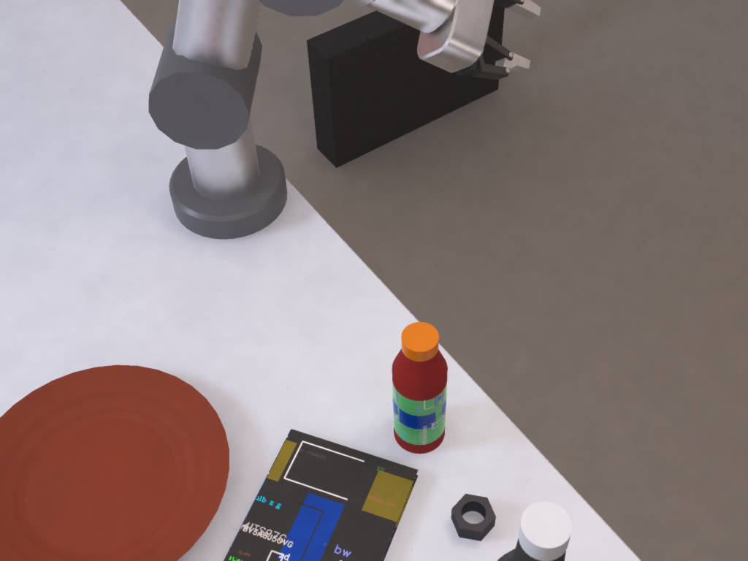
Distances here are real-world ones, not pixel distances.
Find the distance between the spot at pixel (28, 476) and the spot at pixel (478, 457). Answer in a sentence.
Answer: Measured point to point, the spot at pixel (28, 476) and the spot at pixel (478, 457) are 15.6 in apart.
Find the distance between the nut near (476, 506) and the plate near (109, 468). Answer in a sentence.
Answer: Measured point to point, the nut near (476, 506) and the plate near (109, 468) are 12.7 in apart.
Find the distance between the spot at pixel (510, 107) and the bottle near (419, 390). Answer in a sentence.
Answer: Measured point to point, the spot at pixel (510, 107) and the bottle near (419, 390) are 61.6 in apart.
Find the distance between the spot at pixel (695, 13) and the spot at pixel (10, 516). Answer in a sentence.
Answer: Measured point to point, the spot at pixel (695, 13) and the spot at pixel (10, 516) are 85.0 in apart.
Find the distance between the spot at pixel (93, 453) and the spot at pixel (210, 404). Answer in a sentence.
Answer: Measured point to point, the spot at pixel (93, 453) and the spot at pixel (210, 404) are 4.4 in apart.
